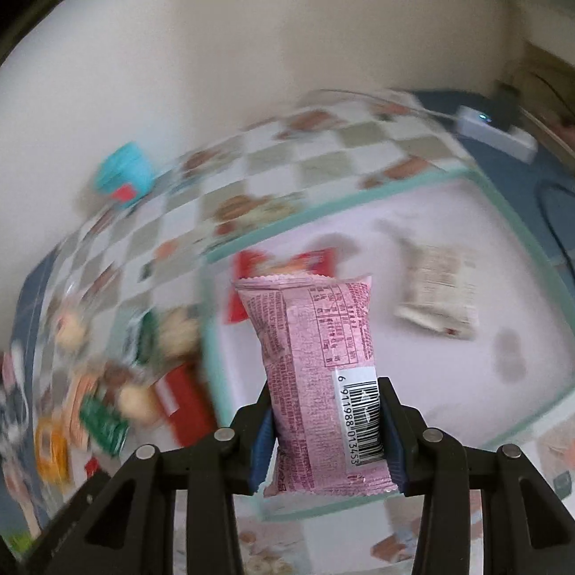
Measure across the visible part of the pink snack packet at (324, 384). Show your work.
Actual size ~ 3.9 cm
Edge pixels: (269, 391), (376, 378)
Size in the image = sqrt((376 - 269)**2 + (391 - 378)**2) = 108 px
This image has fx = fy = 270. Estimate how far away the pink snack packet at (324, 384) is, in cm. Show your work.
Depth = focal length * actual size / size in the image = 270 * 3.9 / 108 = 9.8 cm
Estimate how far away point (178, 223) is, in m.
0.308
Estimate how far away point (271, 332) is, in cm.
10.1
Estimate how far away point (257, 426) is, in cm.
8.2
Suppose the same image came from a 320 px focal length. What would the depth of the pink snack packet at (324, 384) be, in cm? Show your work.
Depth = focal length * actual size / size in the image = 320 * 3.9 / 108 = 11.6 cm
